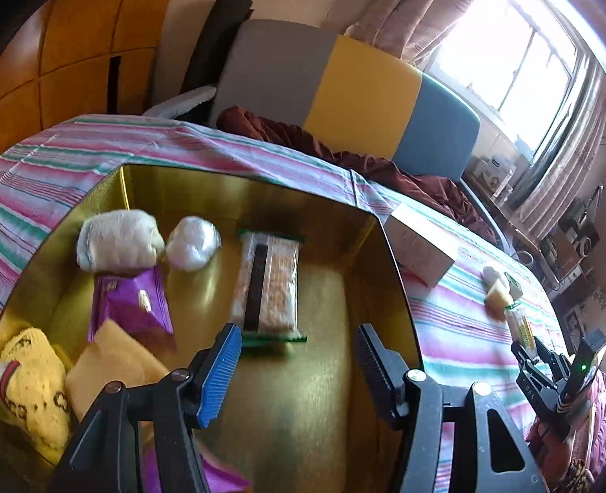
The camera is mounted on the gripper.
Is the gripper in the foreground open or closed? The gripper is open, with a gap between its jaws.
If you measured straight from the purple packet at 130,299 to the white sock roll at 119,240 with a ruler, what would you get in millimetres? 54 mm.
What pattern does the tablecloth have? Multicoloured stripes
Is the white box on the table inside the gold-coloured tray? No
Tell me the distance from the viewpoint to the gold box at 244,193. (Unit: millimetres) 226 mm.
